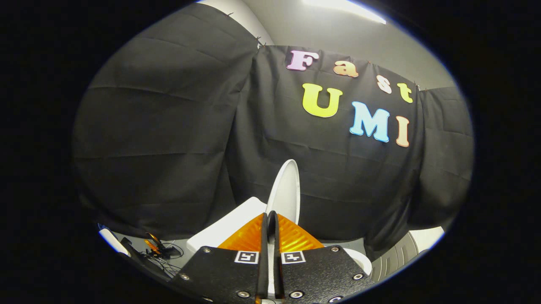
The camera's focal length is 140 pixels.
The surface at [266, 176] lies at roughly 103.3 cm from the camera.
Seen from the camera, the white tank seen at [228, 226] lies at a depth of 31.2 cm.
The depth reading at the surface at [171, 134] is 56.2 cm.
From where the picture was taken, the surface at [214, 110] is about 78.7 cm away.
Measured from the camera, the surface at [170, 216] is 58.4 cm away.
